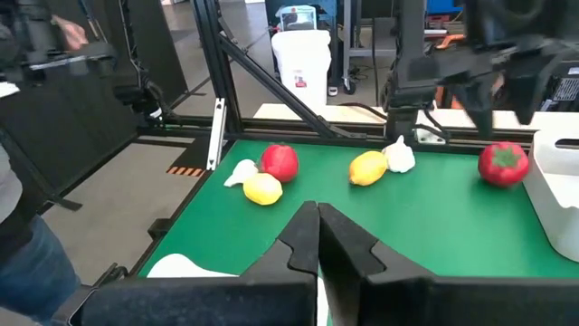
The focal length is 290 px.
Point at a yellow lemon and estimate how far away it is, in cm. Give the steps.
Position in the image: (262, 186)
Edges: (243, 189), (281, 189)
Span in pixels = 281 − 243 = 38 px
Real span ≈ 6.4 cm
Depth = focal length × real span / span in pixels = 290 × 6.4 / 38 = 48.8 cm
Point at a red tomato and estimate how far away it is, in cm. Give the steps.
Position in the image: (503, 159)
Edges: (503, 142), (503, 186)
Span in pixels = 186 − 142 = 44 px
Real span ≈ 6.9 cm
Depth = focal length × real span / span in pixels = 290 × 6.9 / 44 = 45.5 cm
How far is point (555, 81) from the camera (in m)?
1.62
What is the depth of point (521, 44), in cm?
28.0
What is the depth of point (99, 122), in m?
2.21
